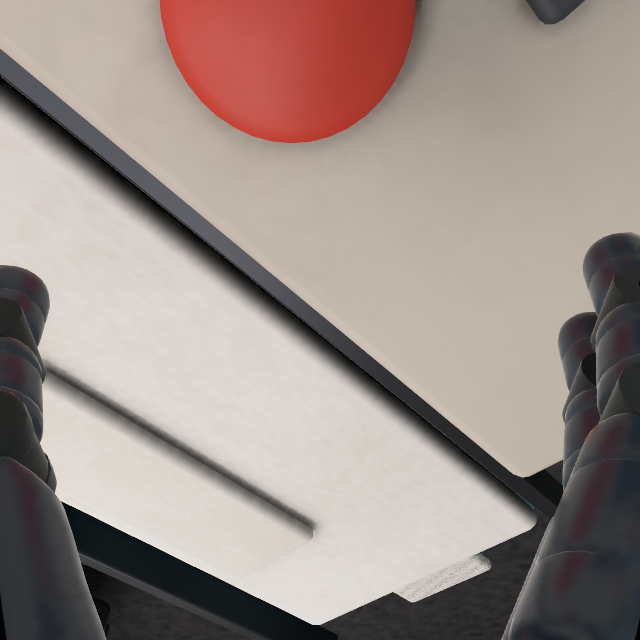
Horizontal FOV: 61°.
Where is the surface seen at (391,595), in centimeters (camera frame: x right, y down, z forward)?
(26.5, 101.9, 202.5)

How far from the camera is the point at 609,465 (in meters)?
0.06

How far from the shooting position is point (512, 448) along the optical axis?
342mm

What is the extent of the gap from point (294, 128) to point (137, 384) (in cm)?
60.7

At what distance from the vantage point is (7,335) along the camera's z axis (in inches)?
3.77

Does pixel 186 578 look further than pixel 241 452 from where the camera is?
Yes

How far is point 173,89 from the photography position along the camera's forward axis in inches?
8.59

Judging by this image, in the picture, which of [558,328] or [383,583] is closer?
[558,328]

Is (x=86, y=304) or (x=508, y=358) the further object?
(x=86, y=304)

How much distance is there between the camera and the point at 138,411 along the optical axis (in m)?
0.78

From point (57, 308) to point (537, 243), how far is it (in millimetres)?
594

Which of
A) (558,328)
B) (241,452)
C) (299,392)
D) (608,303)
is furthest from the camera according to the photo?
(241,452)

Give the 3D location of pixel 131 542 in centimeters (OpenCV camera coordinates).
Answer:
(-36.3, 42.9, 105.5)

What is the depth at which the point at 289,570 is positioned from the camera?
102.2cm

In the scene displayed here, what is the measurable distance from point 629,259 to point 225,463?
0.80 meters

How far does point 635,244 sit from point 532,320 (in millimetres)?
186

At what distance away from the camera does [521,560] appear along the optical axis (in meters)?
1.87

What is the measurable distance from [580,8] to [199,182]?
0.16 metres

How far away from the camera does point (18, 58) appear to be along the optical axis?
0.701 ft

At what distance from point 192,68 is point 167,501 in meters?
0.78

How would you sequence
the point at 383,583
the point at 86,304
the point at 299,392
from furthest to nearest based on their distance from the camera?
1. the point at 383,583
2. the point at 299,392
3. the point at 86,304

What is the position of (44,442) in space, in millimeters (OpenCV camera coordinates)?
(-392, 174, 778)

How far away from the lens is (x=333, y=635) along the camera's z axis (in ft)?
4.25
